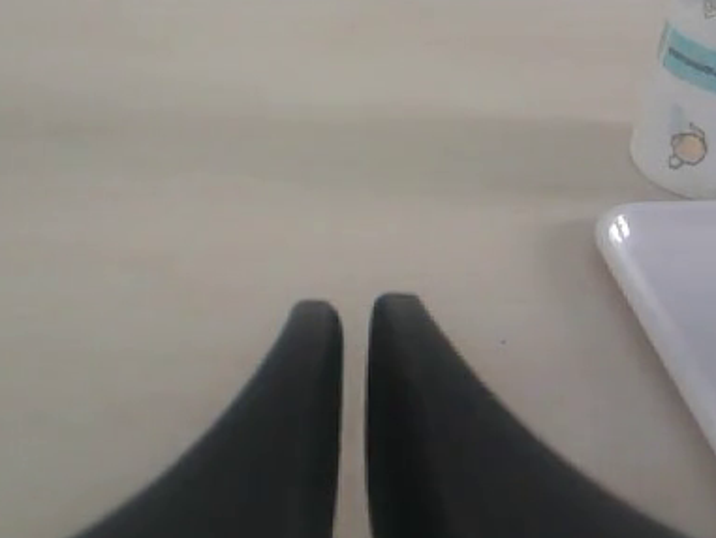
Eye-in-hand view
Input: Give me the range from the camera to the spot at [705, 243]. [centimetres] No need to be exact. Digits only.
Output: 43
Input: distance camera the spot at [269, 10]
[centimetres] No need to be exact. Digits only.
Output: 62
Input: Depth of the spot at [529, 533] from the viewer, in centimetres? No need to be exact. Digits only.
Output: 7
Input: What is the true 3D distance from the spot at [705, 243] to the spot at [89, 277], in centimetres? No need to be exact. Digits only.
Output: 28
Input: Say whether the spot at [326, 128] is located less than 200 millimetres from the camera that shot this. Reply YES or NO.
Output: NO
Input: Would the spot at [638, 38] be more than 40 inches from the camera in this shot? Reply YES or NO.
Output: NO
